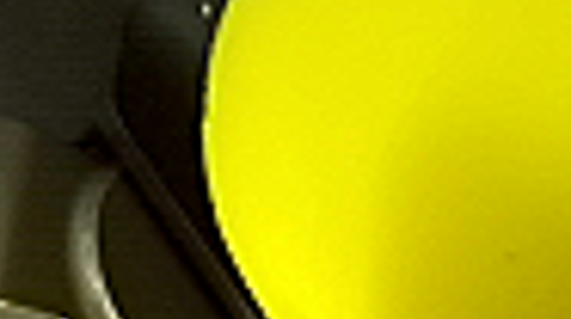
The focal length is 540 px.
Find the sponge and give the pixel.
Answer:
[481, 144]

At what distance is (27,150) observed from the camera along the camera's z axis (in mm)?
212

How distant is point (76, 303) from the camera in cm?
20.1

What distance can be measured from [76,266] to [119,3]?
0.131 metres

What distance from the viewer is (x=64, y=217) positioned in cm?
21.1

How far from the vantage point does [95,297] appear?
20.4 centimetres

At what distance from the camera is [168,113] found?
0.238m

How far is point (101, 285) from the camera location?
0.205 m

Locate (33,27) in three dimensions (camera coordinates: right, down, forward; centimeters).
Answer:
(-14.0, -7.4, 31.4)

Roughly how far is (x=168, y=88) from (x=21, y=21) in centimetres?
13.2

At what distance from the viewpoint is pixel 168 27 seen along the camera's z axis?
249 millimetres

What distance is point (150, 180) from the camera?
23.0cm

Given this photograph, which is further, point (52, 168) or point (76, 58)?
point (76, 58)

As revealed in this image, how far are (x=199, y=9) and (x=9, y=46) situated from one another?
14.2 centimetres

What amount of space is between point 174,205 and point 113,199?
2.4cm

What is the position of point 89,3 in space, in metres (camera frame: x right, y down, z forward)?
(-0.099, -0.080, 0.282)
